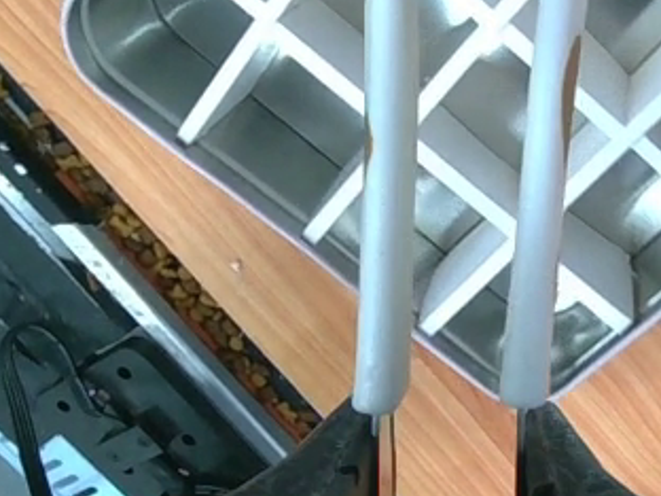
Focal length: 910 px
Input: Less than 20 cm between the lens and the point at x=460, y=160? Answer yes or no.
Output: no
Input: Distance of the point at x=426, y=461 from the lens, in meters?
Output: 0.383 m
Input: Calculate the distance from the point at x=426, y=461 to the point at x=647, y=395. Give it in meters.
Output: 0.100 m
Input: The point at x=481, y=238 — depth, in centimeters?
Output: 27.6 cm
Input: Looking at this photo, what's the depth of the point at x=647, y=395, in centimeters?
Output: 33.3 cm
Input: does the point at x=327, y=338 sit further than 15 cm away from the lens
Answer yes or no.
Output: yes
